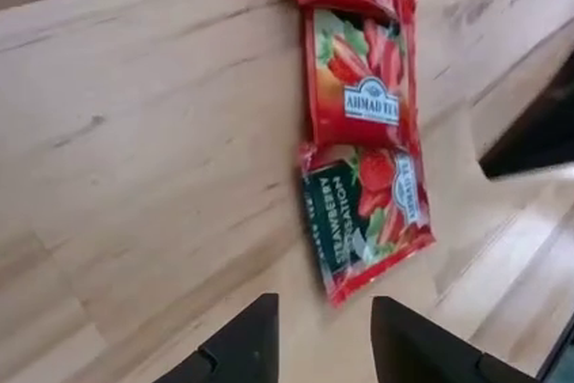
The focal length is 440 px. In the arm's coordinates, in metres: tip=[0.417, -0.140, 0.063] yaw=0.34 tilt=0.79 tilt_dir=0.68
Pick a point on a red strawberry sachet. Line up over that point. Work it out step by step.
Red strawberry sachet: pixel (364, 189)
Spot straight below the gripper: (214, 286)
Gap right in the image ≈ 0.067 m
Gap up in the image ≈ 0.031 m
Image right, in the arm's axes = (cos(yaw), sin(yaw)) = (cos(0.34), sin(0.34)) = (0.943, 0.333)
Image up, in the arm's axes = (-sin(yaw), cos(yaw)) = (-0.333, 0.943)
Move = gap right × image right + gap up × image up = 0.067 × (0.943, 0.333) + 0.031 × (-0.333, 0.943) = (0.053, 0.052) m
Target = tip + move = (0.417, -0.140) + (0.053, 0.052) = (0.470, -0.088) m
Distance to move = √(0.053² + 0.052²) = 0.074 m
Lined up already (within 0.02 m)? 0.074 ≥ 0.02, so no
